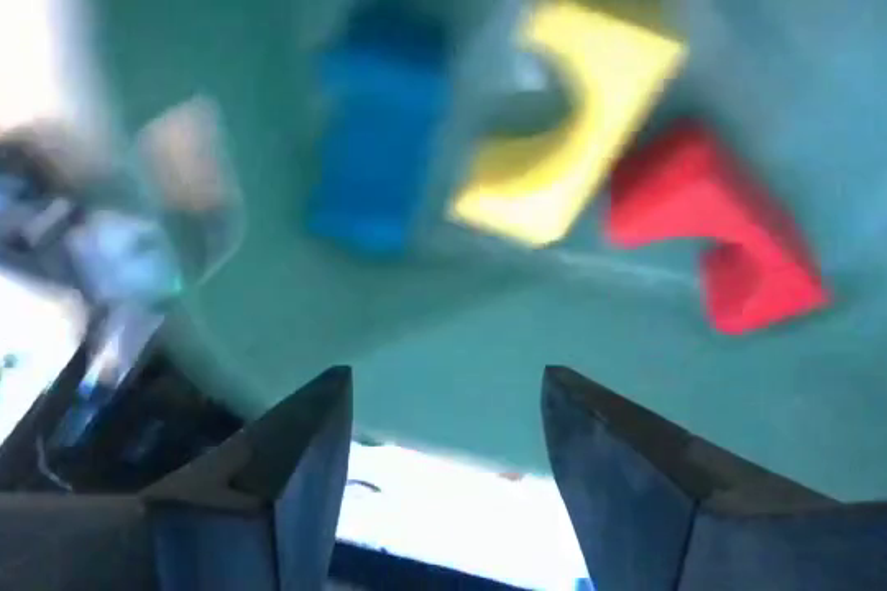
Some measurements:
The planar move that aligns the end effector with the yellow block at <603, 123> is four centimetres to the right and five centimetres up.
Projected onto the approach axis, the distance from the fingertips to the blue block at <375, 140> comes to six centimetres.
Seen from the wrist camera, the blue block at <375, 140> is offset from the fingertips by two centimetres to the left.
